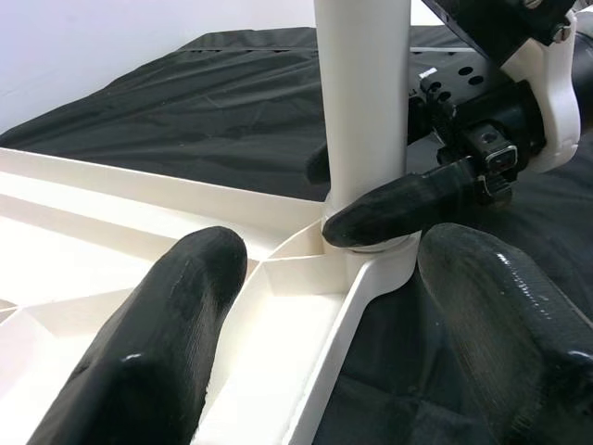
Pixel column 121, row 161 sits 33.4 centimeters from the camera.
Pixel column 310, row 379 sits 13.6 centimeters from the camera.
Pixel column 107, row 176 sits 27.6 centimeters from the camera.
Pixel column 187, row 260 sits 7.6 centimeters from the camera.
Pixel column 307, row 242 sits 19.6 centimeters from the camera.
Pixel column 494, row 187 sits 15.3 centimeters from the camera.
